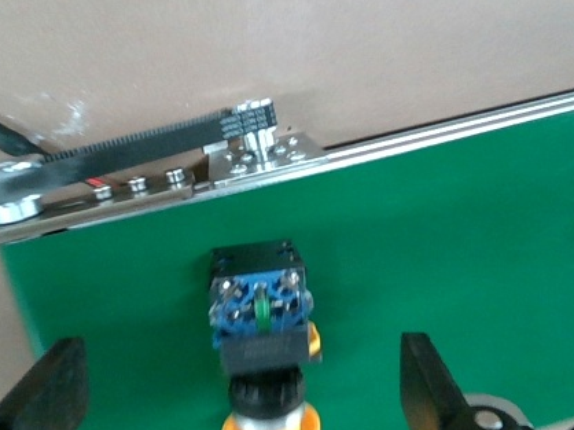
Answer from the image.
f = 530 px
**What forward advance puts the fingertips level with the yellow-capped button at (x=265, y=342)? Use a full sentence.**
The remaining forward travel before the fingers are even with the yellow-capped button at (x=265, y=342) is 0.020 metres.

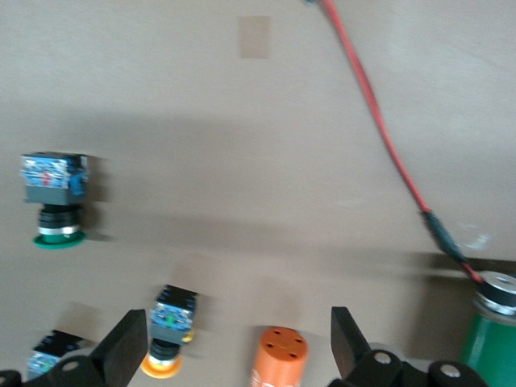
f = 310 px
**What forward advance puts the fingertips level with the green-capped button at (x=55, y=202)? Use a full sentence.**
The remaining forward travel before the fingers are even with the green-capped button at (x=55, y=202) is 0.092 metres.

